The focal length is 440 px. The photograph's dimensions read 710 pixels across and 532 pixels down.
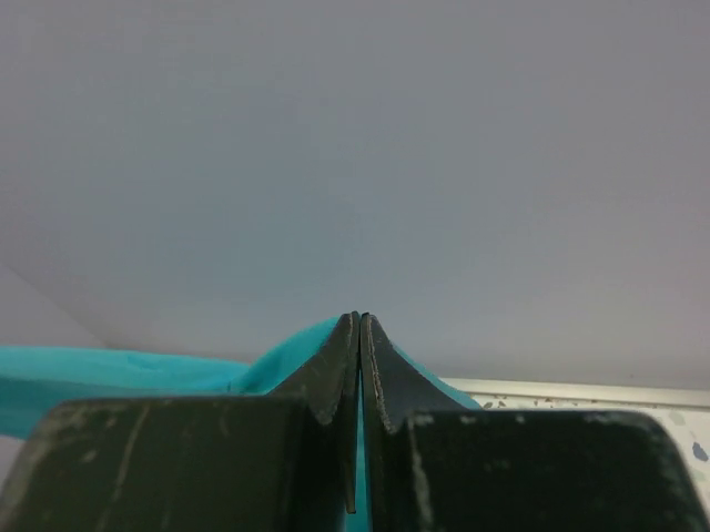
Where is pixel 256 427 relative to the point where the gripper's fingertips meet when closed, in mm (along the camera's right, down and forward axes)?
(-7, -6, -117)

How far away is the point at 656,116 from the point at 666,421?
409mm

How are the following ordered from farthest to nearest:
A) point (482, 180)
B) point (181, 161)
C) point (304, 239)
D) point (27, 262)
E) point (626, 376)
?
point (27, 262), point (626, 376), point (304, 239), point (181, 161), point (482, 180)

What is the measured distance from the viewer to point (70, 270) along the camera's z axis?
0.65m

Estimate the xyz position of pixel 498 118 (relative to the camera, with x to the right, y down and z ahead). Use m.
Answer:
(0.103, -0.118, 0.332)

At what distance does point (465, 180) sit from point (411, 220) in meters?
0.07

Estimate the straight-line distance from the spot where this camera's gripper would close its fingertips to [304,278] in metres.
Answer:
0.39

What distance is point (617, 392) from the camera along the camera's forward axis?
57.1cm

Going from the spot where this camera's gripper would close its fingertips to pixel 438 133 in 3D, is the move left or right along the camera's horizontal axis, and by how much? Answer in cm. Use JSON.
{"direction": "right", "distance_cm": 6.2}

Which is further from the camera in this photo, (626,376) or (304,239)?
(626,376)

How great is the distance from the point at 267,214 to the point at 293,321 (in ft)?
0.67

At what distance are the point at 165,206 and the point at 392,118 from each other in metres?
0.29

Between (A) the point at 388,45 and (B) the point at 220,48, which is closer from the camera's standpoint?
(A) the point at 388,45

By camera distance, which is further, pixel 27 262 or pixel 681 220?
pixel 27 262

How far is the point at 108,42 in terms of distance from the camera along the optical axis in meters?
0.37

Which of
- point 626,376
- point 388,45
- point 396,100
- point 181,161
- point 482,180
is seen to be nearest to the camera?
point 388,45

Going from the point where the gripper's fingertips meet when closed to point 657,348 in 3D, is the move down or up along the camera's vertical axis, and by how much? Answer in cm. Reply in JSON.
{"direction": "down", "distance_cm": 7.0}

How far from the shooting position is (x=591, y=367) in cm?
55.7

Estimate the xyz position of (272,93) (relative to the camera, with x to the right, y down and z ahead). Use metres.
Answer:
(-0.076, -0.149, 0.361)

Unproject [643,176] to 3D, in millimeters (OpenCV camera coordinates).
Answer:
(221, -76, 341)

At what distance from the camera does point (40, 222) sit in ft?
1.88

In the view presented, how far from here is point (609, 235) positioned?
0.39 m

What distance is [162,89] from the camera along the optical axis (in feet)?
1.26

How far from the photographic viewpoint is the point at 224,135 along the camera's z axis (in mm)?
403

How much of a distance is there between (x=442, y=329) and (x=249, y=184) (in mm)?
296

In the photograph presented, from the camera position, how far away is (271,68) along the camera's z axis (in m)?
0.35

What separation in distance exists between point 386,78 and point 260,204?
19.2cm
